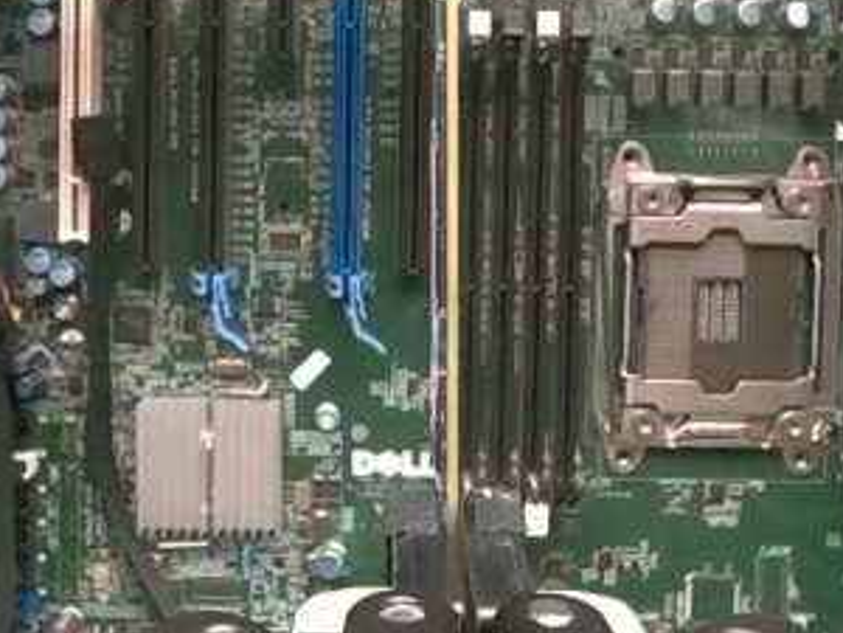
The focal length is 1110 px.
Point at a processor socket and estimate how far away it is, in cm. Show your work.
Location: (720, 268)
Opposite edges: (717, 178), (717, 445)
Apparent size = 445 − 178 = 267 px
Real size ≈ 8.2 cm
Depth = focal length × real size ÷ apparent size = 1110 × 8.2 ÷ 267 = 34.1 cm
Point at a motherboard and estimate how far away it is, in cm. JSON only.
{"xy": [701, 125], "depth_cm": 34.2}
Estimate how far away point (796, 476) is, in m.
0.346
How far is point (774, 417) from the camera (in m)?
0.341
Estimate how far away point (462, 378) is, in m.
0.340
